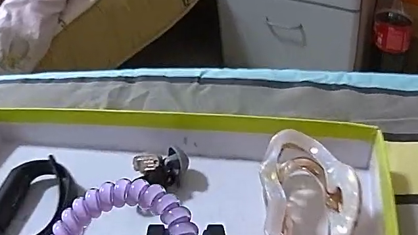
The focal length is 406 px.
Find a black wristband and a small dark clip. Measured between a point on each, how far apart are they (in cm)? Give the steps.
Black wristband: pixel (29, 198), depth ≈ 25.7 cm
Small dark clip: pixel (165, 163), depth ≈ 24.3 cm
Gap in the image plane ≈ 9.6 cm
Depth gap = 25.7 − 24.3 = 1.4 cm
Total distance = √(gap in the image plane² + depth gap²) = √(9.6² + 1.4²) = 9.7 cm
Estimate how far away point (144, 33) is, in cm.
90.8
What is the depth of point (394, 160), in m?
0.239
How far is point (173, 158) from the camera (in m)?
0.243
